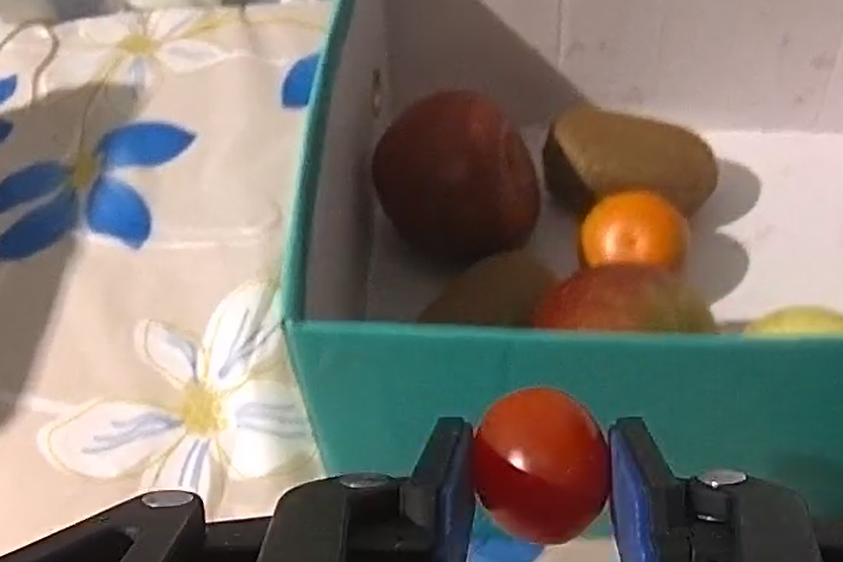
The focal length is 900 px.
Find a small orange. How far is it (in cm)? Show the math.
Pixel: (632, 232)
Endpoints: (579, 227), (689, 233)
Apparent size = sqrt((689 - 579)^2 + (233 - 227)^2) = 110 px
Actual size: about 4.0 cm
Distance from the camera = focal length * actual size / apparent size = 900 * 4.0 / 110 = 32.7 cm
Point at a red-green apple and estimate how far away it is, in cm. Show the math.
Pixel: (623, 302)
Endpoints: (543, 297), (702, 300)
Apparent size = sqrt((702 - 543)^2 + (300 - 297)^2) = 159 px
Actual size: about 4.7 cm
Distance from the camera = focal length * actual size / apparent size = 900 * 4.7 / 159 = 26.6 cm
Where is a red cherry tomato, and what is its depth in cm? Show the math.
Pixel: (539, 464)
Endpoints: (540, 388), (540, 544)
Apparent size = 544 - 388 = 156 px
Actual size: about 2.5 cm
Distance from the camera = focal length * actual size / apparent size = 900 * 2.5 / 156 = 14.4 cm
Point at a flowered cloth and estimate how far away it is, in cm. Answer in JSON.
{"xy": [77, 199], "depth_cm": 36.4}
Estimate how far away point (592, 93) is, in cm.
39.8
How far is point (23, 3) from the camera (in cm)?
44.7
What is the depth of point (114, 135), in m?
0.394
